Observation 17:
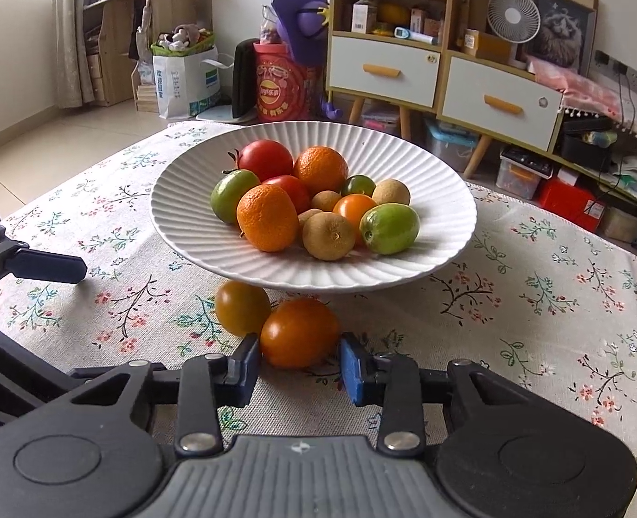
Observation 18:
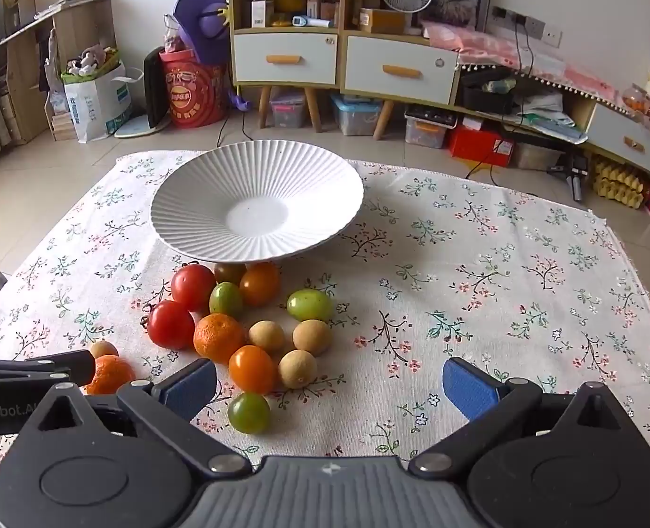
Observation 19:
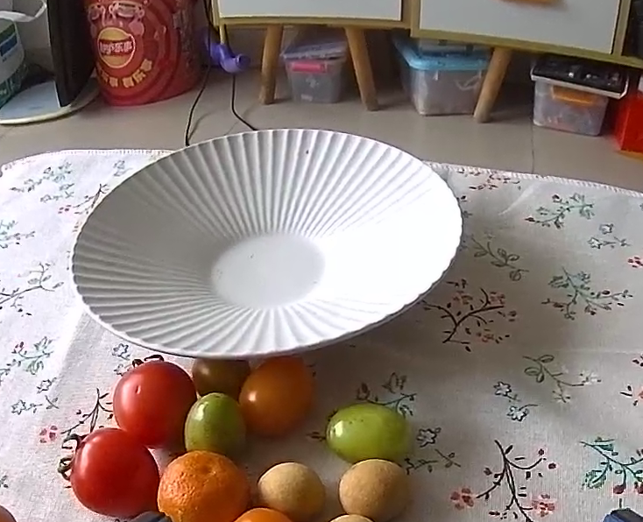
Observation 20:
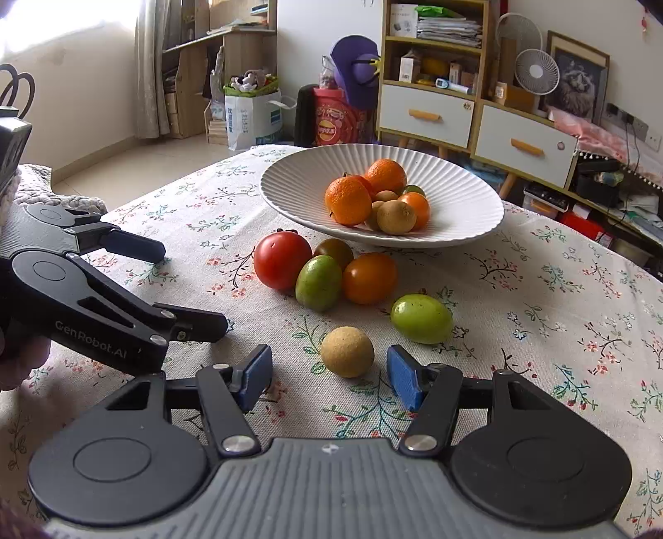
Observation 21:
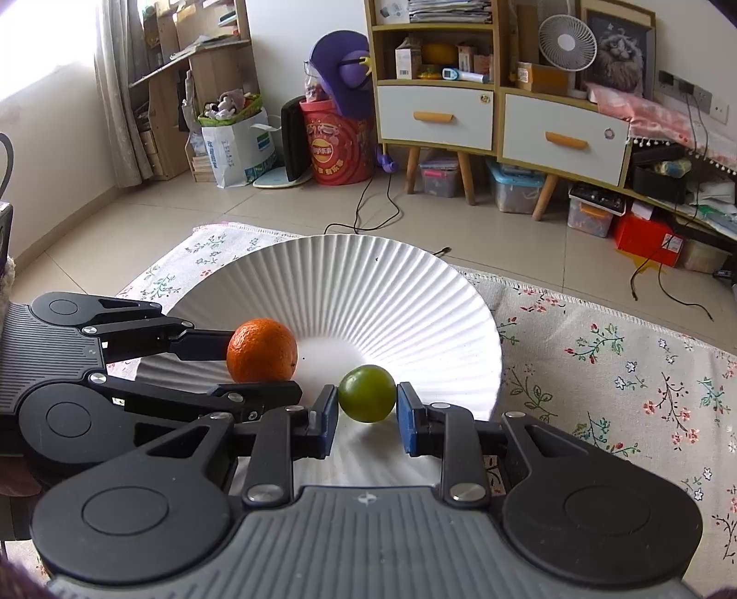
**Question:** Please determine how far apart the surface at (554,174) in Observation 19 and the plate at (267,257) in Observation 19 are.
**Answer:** Estimated: 83.8cm.

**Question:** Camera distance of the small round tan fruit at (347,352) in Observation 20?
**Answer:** The camera is 14.0cm from the small round tan fruit at (347,352) in Observation 20.

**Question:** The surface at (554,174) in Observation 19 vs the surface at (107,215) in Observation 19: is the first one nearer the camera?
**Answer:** no

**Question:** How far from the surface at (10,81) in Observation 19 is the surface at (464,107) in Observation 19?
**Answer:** Somewhere around 110.2cm.

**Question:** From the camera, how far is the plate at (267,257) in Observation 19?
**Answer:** 36.9cm, roughly.

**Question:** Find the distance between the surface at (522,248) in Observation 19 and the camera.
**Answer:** Approximately 37.4cm.

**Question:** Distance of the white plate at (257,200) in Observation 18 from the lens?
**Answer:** Somewhere near 36.3cm.

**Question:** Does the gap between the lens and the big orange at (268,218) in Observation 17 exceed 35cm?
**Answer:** no

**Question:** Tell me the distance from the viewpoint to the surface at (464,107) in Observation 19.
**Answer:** 124.0cm or so.

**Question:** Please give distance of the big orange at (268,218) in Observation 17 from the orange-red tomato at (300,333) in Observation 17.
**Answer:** Roughly 6.0cm in a straight line.

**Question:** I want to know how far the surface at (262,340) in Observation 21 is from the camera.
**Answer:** Its depth is about 16.7cm.

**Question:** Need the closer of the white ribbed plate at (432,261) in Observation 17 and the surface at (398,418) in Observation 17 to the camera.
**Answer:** The surface at (398,418) in Observation 17 is the nearer one.

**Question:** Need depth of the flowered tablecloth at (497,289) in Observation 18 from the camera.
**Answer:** I'd estimate 29.2cm.

